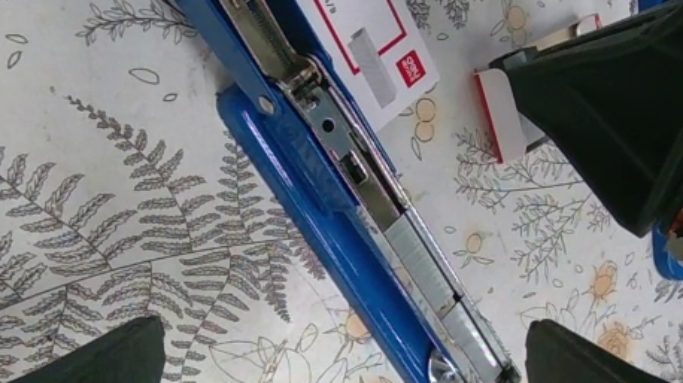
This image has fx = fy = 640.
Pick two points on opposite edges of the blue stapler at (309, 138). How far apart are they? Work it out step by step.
Real span ≈ 3.6 cm
Edges: (258, 169), (357, 110)
Span in the image = sqrt((357 - 258)^2 + (169 - 110)^2) = 115 px
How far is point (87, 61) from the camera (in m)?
0.176
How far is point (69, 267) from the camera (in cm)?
17.9
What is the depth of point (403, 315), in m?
0.225
